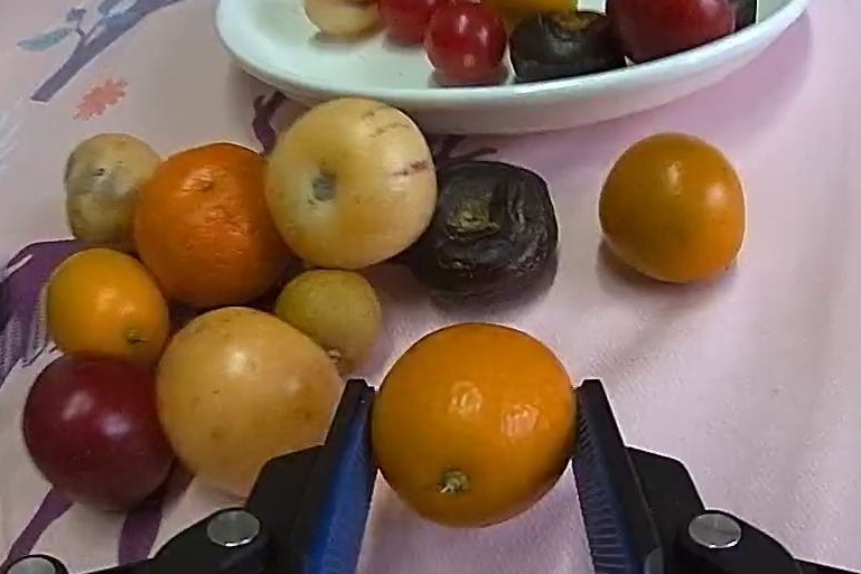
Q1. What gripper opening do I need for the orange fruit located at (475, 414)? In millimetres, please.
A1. 33

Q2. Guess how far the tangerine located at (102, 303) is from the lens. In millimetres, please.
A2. 162

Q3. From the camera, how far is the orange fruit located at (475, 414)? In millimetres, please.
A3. 103

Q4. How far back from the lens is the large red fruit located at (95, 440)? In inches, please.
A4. 5.2

